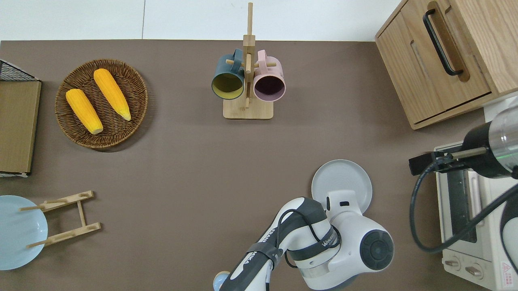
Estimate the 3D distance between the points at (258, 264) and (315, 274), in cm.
13.2
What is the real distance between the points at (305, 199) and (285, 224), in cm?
7.2
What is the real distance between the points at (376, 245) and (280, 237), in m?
0.165
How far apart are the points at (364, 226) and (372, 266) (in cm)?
6.6
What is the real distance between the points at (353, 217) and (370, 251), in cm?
8.6
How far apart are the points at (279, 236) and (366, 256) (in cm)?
15.2
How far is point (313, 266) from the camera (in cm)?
51.0
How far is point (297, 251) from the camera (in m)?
0.518
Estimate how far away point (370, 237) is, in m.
0.485
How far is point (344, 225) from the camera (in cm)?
54.8
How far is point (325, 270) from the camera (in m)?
0.504
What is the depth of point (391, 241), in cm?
49.8
